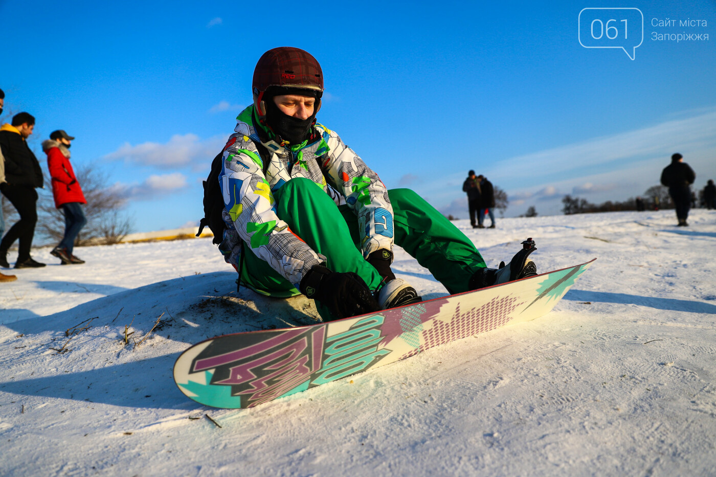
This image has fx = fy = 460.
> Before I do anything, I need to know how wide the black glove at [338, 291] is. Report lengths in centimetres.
12.5 centimetres.
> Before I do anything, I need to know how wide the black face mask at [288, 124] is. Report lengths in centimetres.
17.2 centimetres.
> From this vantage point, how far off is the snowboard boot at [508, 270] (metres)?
1.540 metres.
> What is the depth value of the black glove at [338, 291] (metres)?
1.286 metres.
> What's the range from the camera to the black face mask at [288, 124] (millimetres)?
1635 millimetres.
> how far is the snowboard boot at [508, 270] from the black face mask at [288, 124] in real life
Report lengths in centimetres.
90.6 centimetres.
